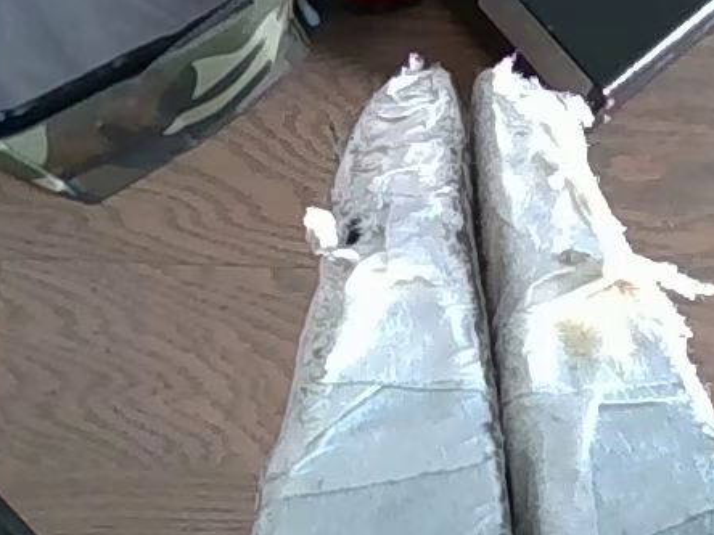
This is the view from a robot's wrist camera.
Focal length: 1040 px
> Tell me the distance between the camera and pixel (705, 259). (in centimetres) Use a full sentence.
Pixel (705, 259) lies at roughly 66.0 cm from the camera.
> Identify the one closer to the camera: pixel (608, 16) or pixel (79, 402). Use a full sentence.
Of pixel (608, 16) and pixel (79, 402), nearest the camera position is pixel (608, 16).
> Tell me how far it is between pixel (4, 328) and pixel (705, 259). (in centimetres) Use a full sentence.
The vector from pixel (4, 328) to pixel (705, 259) has a length of 45.4 cm.
> Report the depth value at pixel (200, 379). (in centimetres) Use a full sentence.
Pixel (200, 379) sits 66.6 cm from the camera.
> What's the distance to pixel (116, 31) from the camera position? (in centimetres) Use a full sentence.
Looking through the camera, pixel (116, 31) is about 68.8 cm away.
> Judging from the image, how far is pixel (79, 402) from pixel (116, 31)? (in centimetres) Use a full sentence.
Pixel (79, 402) and pixel (116, 31) sit about 24.7 cm from each other.
> depth of pixel (4, 328)
(in centimetres) Use a full sentence.
The scene depth at pixel (4, 328) is 67.3 cm.
> How far into the scene is pixel (304, 142), counting from the camera? (in centimetres) Use a full sentence.
The depth of pixel (304, 142) is 67.8 cm.
